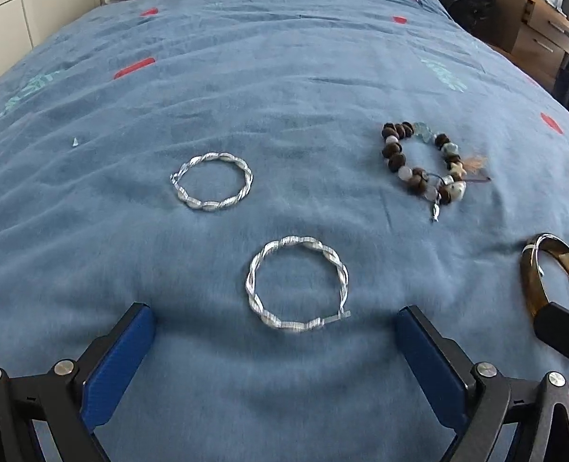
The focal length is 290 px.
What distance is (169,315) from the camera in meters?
0.103

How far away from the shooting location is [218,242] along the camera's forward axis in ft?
0.400

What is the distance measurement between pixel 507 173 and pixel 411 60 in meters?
0.206

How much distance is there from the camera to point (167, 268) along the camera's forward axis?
0.373 feet

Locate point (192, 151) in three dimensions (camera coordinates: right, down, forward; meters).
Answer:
(-0.052, -0.045, 0.154)

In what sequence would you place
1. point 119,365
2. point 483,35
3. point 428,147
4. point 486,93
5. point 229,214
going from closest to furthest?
point 119,365 < point 229,214 < point 428,147 < point 486,93 < point 483,35

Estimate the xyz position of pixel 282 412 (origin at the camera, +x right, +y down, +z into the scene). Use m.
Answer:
(0.000, 0.063, 0.087)

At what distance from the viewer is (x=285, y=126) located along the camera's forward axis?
0.559ft

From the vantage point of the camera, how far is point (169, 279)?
11.1 centimetres

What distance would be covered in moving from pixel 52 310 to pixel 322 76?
0.814 ft

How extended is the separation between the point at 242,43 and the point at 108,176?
0.222 meters

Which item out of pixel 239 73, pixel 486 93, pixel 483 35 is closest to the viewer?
pixel 239 73

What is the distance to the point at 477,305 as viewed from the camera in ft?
0.360

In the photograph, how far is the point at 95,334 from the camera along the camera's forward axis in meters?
0.094

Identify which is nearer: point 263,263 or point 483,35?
point 263,263

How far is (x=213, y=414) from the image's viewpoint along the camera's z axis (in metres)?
0.085

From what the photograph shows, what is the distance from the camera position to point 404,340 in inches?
3.83

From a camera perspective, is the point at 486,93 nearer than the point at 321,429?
No

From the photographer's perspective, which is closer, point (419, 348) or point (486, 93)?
point (419, 348)

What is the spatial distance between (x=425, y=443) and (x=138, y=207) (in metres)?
0.164

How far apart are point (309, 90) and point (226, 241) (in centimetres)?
14.2

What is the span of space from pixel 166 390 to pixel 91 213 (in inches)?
3.74

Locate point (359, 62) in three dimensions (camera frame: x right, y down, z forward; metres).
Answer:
(0.078, -0.170, 0.252)
